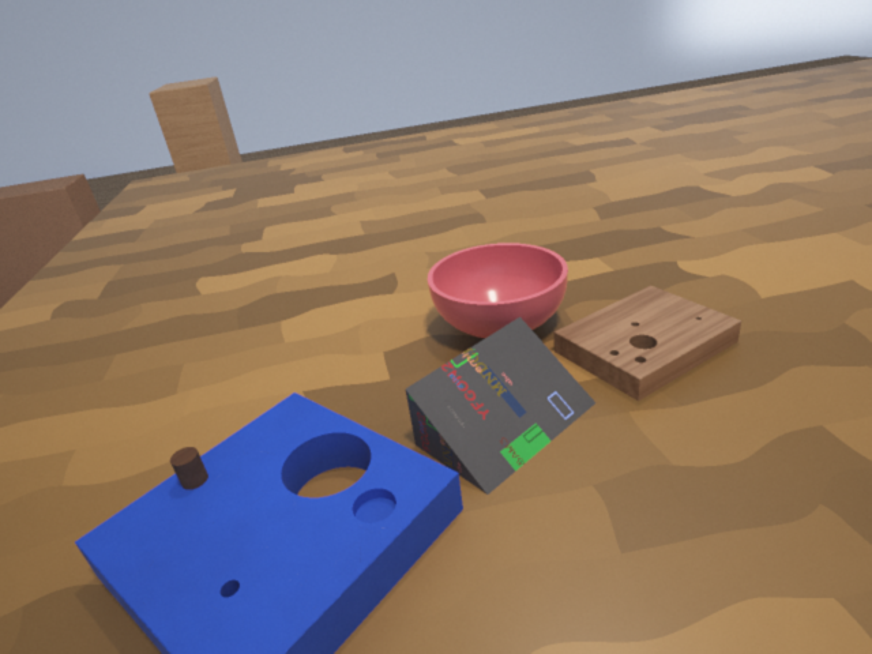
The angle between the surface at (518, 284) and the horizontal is 50 degrees.
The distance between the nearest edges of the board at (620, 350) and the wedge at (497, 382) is 0.8 inches.
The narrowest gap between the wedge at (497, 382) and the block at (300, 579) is 0.6 inches.
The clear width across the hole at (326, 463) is 2.0 inches.
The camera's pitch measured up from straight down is 60 degrees.
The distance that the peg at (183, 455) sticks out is 0.7 inches.
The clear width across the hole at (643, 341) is 0.7 inches.
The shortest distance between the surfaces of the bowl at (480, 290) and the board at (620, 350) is 0.5 inches.
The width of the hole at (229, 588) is 0.3 inches.
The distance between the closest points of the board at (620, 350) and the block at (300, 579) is 5.6 inches.
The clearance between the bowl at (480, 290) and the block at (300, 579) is 4.8 inches.
